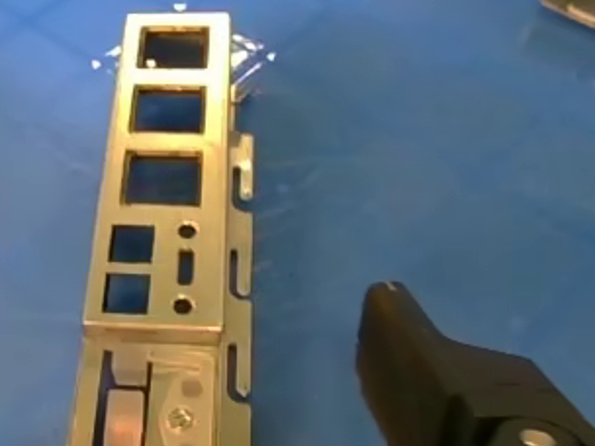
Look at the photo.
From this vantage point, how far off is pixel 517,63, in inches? Around 9.9 inches
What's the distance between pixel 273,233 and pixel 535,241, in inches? Around 2.3 inches
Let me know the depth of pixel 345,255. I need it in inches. Around 8.1 inches
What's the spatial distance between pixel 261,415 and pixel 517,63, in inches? Around 5.0 inches
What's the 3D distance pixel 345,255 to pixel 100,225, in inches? Around 2.5 inches
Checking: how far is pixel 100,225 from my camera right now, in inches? Around 6.5 inches
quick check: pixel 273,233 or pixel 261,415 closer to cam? Pixel 261,415
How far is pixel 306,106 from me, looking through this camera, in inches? Around 9.2 inches
